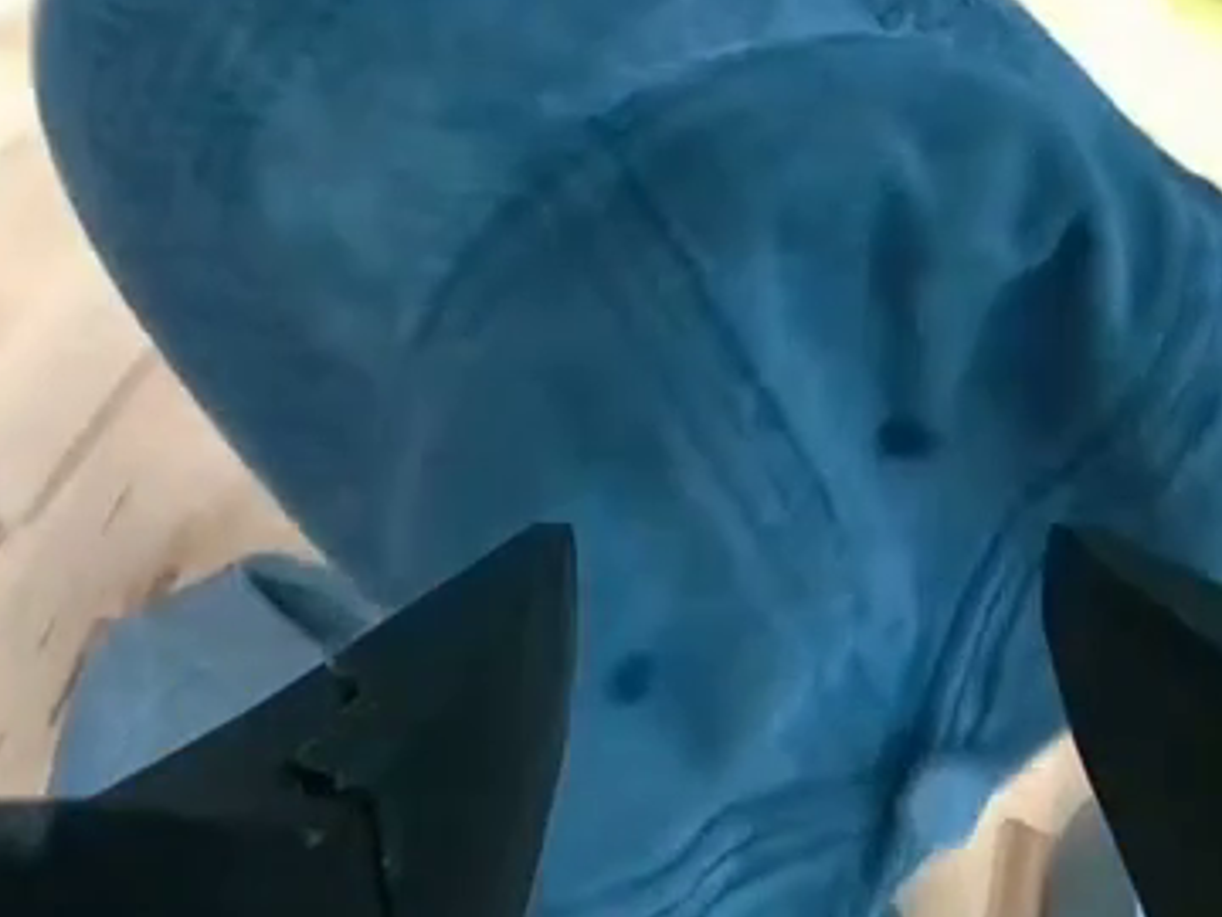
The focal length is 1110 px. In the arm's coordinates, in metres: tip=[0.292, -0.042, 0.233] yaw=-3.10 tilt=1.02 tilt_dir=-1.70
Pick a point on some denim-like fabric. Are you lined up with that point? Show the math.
Denim-like fabric: at (643, 232)
Where the gripper would land if it went straight down: (754, 671)
Gap right in the image ~ -0.021 m
Gap up in the image ~ 0.040 m
Image right, in the arm's axes = (cos(yaw), sin(yaw)) = (cos(-3.10), sin(-3.10)) = (-0.999, -0.042)
Image up, in the arm's axes = (-sin(yaw), cos(yaw)) = (0.042, -0.999)
Move = gap right * image right + gap up * image up = -0.021 * (-0.999, -0.042) + 0.040 * (0.042, -0.999) = (0.023, -0.039) m
New position = tip + move = (0.292, -0.042) + (0.023, -0.039) = (0.315, -0.081) m
Length of the move = sqrt(0.023**2 + (-0.039)**2) = 0.045 m
Lined up (within 0.02 m)? 0.045 >= 0.02, so no
